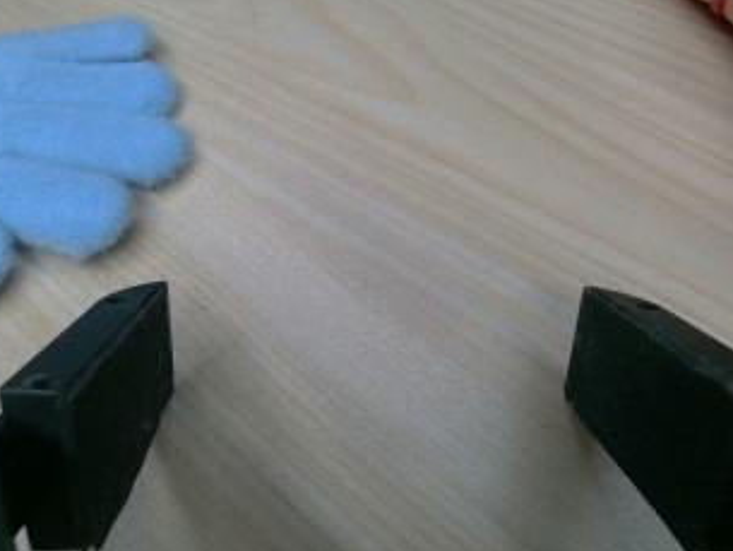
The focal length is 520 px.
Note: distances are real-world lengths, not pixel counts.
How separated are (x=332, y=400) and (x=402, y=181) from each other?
5.7 centimetres

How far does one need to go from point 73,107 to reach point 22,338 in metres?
0.058

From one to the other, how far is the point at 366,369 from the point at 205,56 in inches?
4.07

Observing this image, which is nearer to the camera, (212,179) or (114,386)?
(114,386)

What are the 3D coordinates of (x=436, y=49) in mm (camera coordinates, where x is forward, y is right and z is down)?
(156, 20, -67)

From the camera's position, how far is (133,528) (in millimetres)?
88

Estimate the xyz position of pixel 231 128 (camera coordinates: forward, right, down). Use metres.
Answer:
(0.135, -0.036, -0.039)

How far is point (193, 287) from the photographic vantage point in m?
0.112

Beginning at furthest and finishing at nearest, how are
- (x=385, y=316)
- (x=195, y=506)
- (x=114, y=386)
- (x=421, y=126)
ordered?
(x=421, y=126)
(x=385, y=316)
(x=195, y=506)
(x=114, y=386)

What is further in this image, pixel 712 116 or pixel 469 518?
pixel 712 116

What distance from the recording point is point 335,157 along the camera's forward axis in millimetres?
132

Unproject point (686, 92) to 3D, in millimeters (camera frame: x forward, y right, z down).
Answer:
(153, 89, -51)

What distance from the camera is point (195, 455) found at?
9.5 centimetres

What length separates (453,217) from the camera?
0.126 metres

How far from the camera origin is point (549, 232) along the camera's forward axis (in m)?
0.126

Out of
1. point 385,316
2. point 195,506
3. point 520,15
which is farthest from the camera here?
point 520,15

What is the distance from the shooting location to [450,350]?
11.0cm

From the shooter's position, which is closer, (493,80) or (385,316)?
(385,316)

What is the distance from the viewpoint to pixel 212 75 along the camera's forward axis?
14.4 centimetres

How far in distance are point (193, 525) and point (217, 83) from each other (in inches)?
4.40

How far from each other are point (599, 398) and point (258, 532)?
0.061 m

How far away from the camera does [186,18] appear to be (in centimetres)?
15.5

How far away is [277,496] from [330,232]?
0.058 metres
